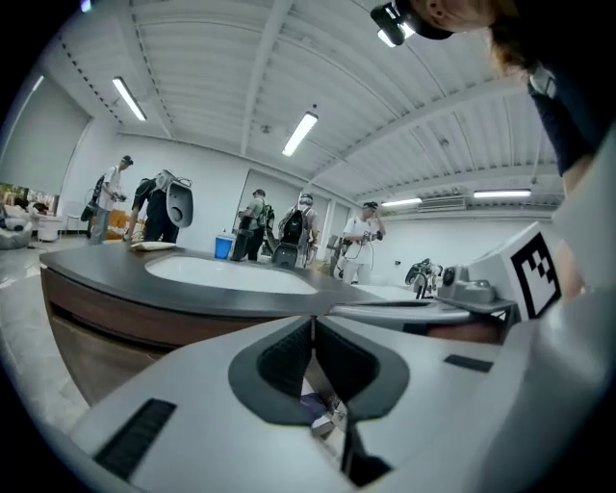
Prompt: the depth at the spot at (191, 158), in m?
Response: 2.58

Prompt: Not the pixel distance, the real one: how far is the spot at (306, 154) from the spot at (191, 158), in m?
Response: 2.78

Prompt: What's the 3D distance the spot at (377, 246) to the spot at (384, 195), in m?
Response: 2.07

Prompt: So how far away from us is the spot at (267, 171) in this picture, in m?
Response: 3.57

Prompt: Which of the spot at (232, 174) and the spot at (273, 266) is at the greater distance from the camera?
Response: spot at (232, 174)

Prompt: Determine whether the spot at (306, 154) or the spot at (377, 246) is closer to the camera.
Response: spot at (306, 154)

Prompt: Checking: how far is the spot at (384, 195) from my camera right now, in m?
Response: 3.59

